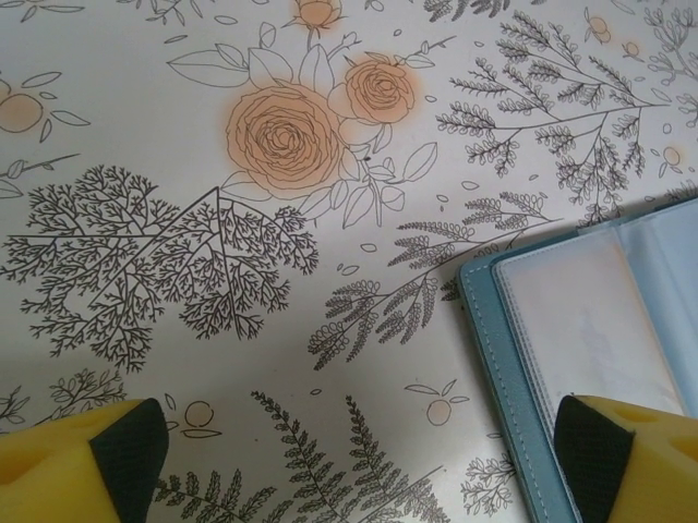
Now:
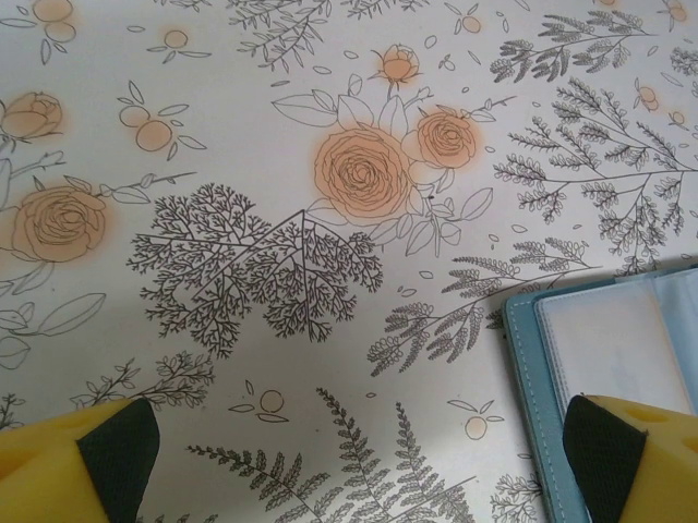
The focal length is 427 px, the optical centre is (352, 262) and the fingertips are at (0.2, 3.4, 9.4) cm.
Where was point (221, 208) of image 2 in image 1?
[116, 194]
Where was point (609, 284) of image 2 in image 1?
[571, 238]
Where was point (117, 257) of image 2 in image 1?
out of view
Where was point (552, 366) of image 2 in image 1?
[516, 335]
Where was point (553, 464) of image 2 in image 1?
[525, 442]
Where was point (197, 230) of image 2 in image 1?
[88, 223]
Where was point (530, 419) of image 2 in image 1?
[496, 395]
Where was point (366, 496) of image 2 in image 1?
[321, 505]
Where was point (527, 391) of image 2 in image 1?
[491, 366]
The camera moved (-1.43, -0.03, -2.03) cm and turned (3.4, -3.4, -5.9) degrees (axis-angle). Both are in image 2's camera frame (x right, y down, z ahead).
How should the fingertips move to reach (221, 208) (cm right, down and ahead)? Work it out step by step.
In image 1: (116, 194)
Lens distortion: small
With the camera's turn undone = (116, 194) rotated by (-3.4, 3.4, 5.9) degrees = (157, 200)
Shift in x = 157 − 221 = -64 px
Pixels from centre = 157 − 352 = -195 px
Depth = (focal length × move right − pixels from centre × move ahead) ÷ shift = (427 × (-1.43) − (-195) × (-2.03)) ÷ (-64) = (-610.61 − 395.85) ÷ (-64) = -1006.46 ÷ (-64) = 15.7 cm
Right of the camera = (x − centre x) × depth ÷ focal length = (221 − 352) × 15.7 ÷ 427 = -4.8 cm
Down from the camera = (y − centre y) × depth ÷ focal length = (208 − 262) × 15.7 ÷ 427 = -2.0 cm
From the fingertips = (right, down, depth) − fingertips = (-4.8, -2.0, 15.7) − (0.2, 3.4, 9.4) = (-5.0, -5.4, 6.3) cm
Would closing now pinch that exact spot? no
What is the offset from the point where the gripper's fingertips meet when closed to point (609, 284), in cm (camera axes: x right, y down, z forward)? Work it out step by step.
In image 1: (571, 238)
Lens distortion: small
With the camera's turn undone = (571, 238) rotated by (-3.4, 3.4, 5.9) degrees = (604, 288)
Shift in x = 604 − 609 = -5 px, too small to triangulate
Depth by eye ≈ 17.0 cm
Right of the camera = (x − centre x) × depth ÷ focal length = (609 − 352) × 17.0 ÷ 427 = 10.2 cm
Down from the camera = (y − centre y) × depth ÷ focal length = (284 − 262) × 17.0 ÷ 427 = 0.9 cm
From the fingertips = (right, down, depth) − fingertips = (10.2, 0.9, 17.0) − (0.2, 3.4, 9.4) = (10.0, -2.5, 7.6) cm
Would closing now pinch that exact spot? no
